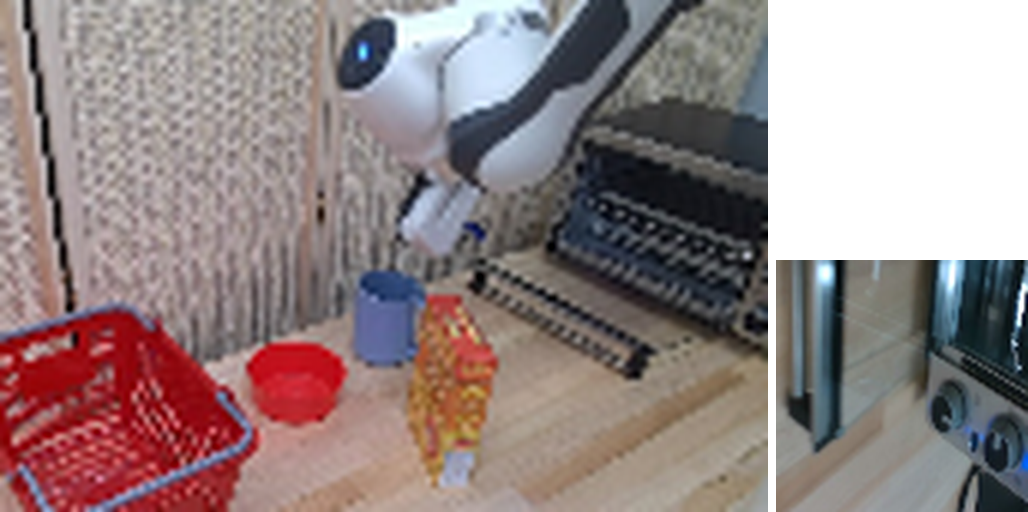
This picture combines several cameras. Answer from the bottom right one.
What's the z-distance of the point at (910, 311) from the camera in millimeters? 441 mm
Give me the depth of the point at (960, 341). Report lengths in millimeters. 454 mm
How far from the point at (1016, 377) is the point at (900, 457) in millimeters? 170 mm
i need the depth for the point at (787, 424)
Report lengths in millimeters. 340 mm
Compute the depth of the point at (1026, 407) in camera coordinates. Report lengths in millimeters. 403 mm
